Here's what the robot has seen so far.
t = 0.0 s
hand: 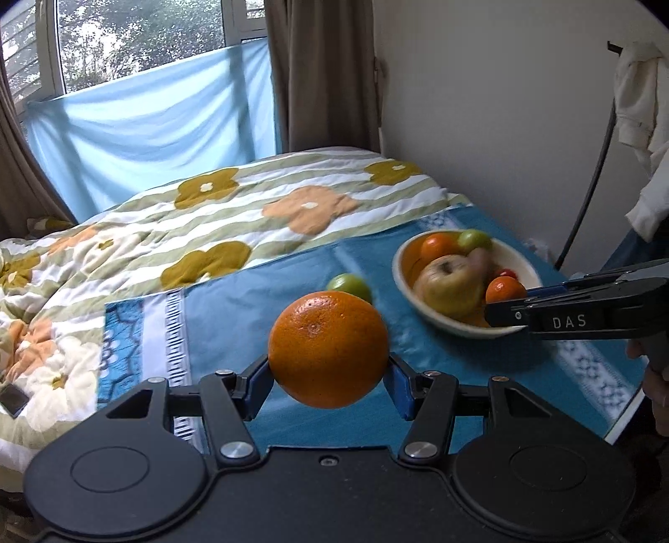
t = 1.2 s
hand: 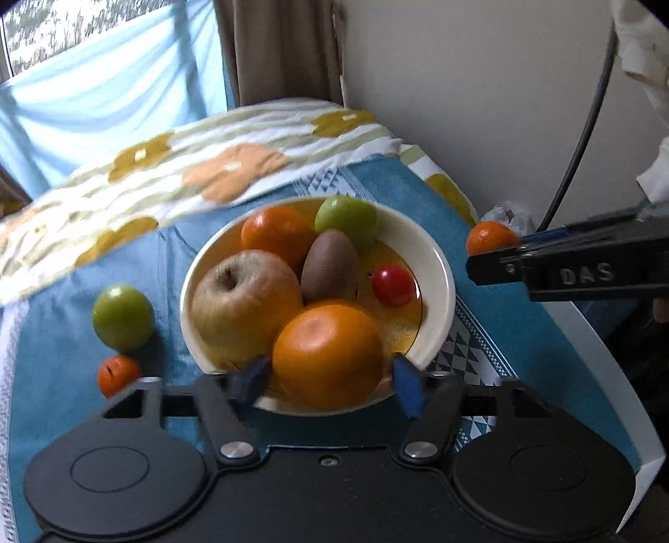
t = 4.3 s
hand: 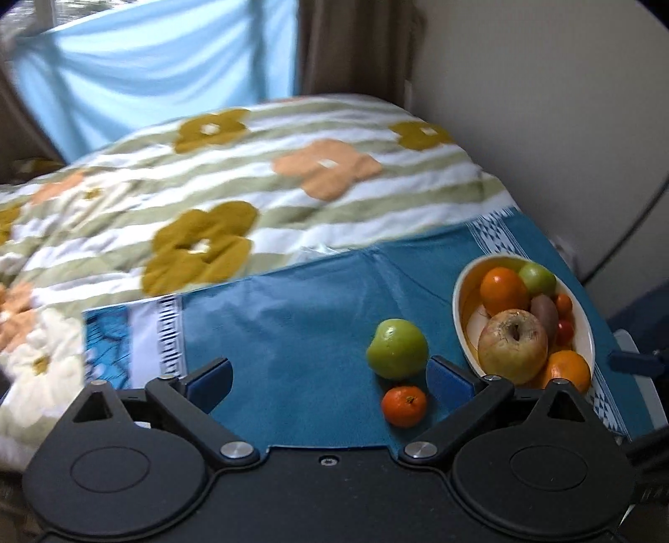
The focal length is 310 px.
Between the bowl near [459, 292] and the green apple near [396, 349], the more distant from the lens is the bowl.
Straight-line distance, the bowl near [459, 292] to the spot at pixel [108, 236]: 80 cm.
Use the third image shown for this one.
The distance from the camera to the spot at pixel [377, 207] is 74 cm.
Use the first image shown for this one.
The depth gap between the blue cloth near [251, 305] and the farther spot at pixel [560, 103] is 20 cm.
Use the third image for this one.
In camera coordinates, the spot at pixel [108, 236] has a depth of 65 cm.
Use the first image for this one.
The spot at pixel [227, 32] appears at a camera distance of 108 cm.
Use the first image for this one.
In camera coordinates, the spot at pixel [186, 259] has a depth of 81 cm.
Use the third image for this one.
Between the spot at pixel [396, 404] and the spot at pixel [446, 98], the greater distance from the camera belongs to the spot at pixel [446, 98].
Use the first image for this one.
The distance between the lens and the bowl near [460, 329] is 31 cm.
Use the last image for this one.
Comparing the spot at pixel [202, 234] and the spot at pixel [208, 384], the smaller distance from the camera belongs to the spot at pixel [208, 384].
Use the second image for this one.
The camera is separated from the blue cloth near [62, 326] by 25 cm.
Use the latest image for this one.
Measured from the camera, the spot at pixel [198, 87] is 112 cm away.
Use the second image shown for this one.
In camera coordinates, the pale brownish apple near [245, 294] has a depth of 17 cm.
